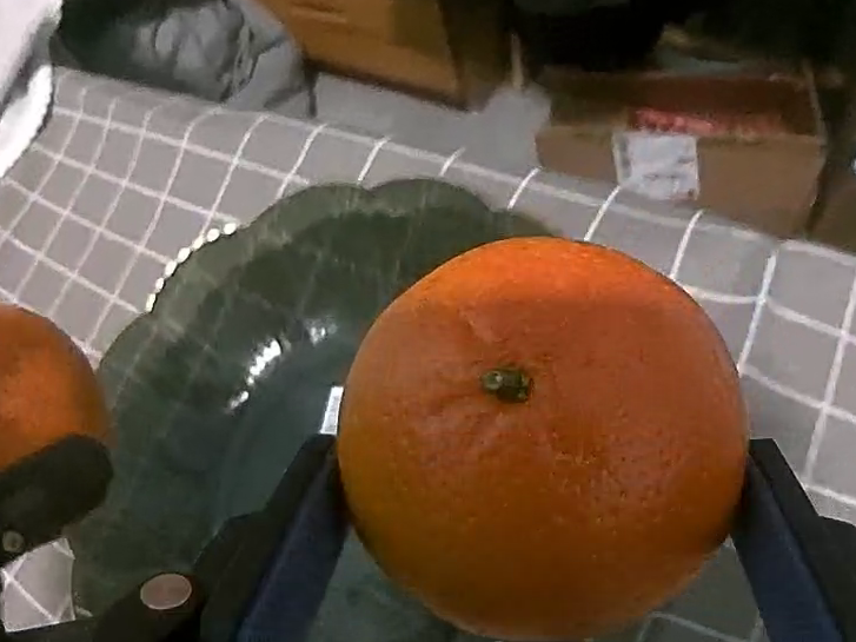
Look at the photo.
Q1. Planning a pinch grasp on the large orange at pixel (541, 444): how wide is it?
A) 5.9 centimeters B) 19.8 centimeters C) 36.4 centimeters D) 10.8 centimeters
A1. A

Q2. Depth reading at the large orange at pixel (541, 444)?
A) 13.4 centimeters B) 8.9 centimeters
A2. B

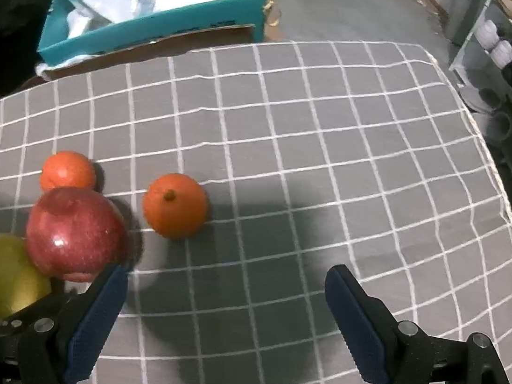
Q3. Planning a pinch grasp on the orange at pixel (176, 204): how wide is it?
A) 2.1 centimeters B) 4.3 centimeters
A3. B

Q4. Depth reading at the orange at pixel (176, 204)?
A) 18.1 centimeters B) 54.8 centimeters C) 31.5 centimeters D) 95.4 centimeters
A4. A

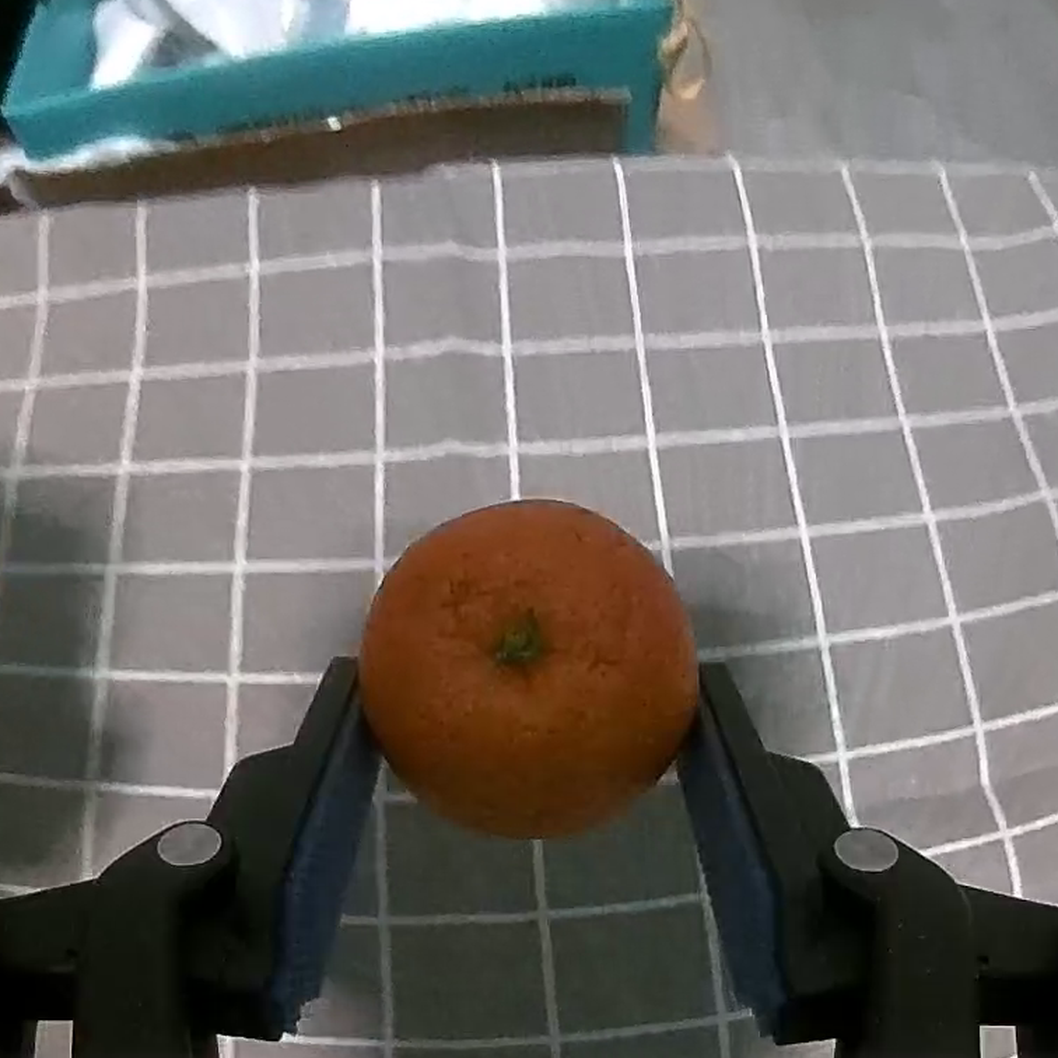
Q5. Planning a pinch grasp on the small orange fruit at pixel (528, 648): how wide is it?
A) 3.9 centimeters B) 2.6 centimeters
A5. A

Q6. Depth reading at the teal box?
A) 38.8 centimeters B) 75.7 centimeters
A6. A

